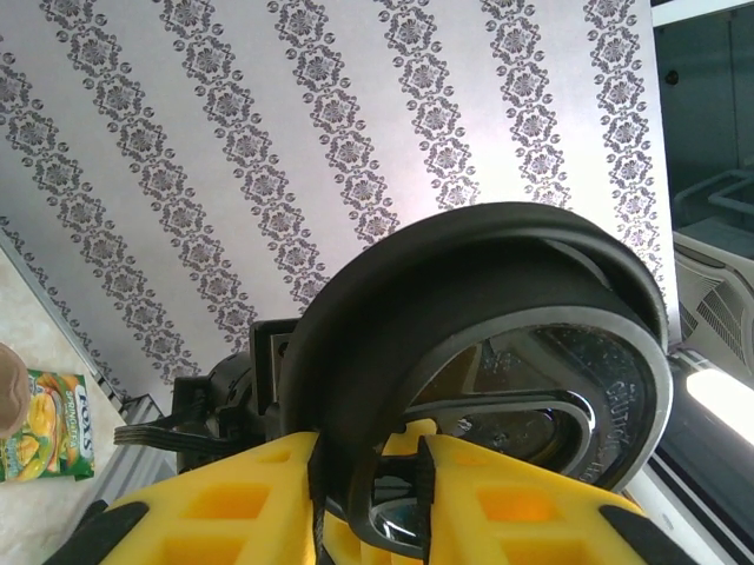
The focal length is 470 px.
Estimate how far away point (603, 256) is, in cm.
8.8
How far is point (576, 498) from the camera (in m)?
0.066
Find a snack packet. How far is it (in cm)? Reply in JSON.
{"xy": [51, 446], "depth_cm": 53.0}
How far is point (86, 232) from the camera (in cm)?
68.6
